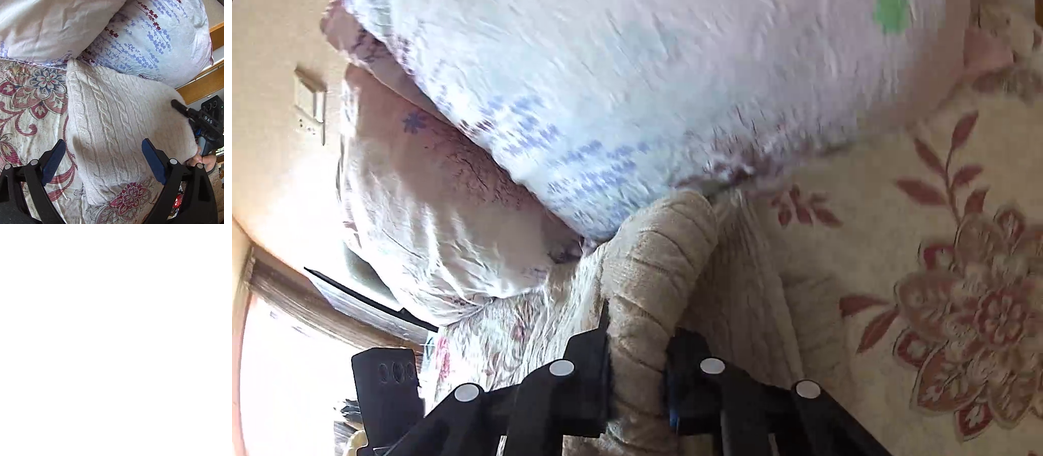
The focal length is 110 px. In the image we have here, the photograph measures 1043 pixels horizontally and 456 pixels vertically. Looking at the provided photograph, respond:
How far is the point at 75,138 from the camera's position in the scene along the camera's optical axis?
117mm

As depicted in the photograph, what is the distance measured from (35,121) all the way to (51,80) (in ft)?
0.244

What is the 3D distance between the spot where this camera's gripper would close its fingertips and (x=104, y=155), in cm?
2.1

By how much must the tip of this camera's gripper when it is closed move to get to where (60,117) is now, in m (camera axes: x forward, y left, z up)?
(0.014, 0.065, 0.028)

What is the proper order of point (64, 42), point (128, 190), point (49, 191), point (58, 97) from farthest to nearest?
point (128, 190) > point (58, 97) > point (64, 42) > point (49, 191)

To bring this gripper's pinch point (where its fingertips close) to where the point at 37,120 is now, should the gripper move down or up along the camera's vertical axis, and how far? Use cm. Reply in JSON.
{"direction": "up", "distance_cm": 2.4}

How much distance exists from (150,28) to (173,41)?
0.202 ft

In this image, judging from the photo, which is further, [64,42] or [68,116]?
[68,116]

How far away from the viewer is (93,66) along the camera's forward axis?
7.96 inches

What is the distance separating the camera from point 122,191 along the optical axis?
166mm

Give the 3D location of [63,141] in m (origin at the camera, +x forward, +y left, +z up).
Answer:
(0.101, 0.051, -0.031)

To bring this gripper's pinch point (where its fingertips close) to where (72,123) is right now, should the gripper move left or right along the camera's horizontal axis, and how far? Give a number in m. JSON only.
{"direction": "left", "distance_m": 0.040}

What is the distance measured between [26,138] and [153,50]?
0.884ft

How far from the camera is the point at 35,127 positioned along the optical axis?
114 millimetres

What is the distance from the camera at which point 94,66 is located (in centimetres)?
20.5

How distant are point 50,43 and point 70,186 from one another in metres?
0.204

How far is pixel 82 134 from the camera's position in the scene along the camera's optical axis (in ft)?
0.391

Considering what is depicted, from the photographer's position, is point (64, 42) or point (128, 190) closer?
point (64, 42)

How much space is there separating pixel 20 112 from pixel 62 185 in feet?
0.384

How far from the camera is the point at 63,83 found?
165 mm

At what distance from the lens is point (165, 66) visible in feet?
0.722

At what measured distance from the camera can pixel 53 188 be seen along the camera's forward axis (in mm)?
98

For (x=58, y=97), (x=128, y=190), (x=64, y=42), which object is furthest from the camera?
(x=128, y=190)

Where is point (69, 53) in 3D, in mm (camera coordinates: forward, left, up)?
(145, 68, 96)

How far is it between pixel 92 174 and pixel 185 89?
5.838ft

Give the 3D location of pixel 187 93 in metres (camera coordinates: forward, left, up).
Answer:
(1.332, -1.178, 0.292)
